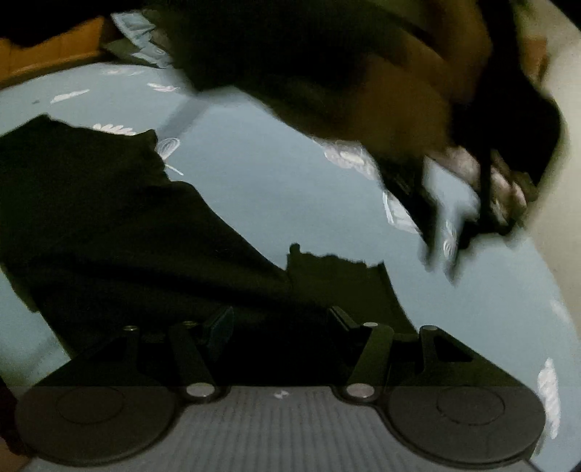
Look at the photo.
the spot at pixel (158, 387) z-depth: 5.3 cm.
est. distance the black garment at pixel (120, 232) to the spot at pixel (308, 172): 28.9 cm.
depth to the black garment at pixel (120, 232): 19.9 cm.
the wide blue bedsheet at pixel (276, 189) observed depth: 33.8 cm.
range to the spot at pixel (491, 245): 44.6 cm.
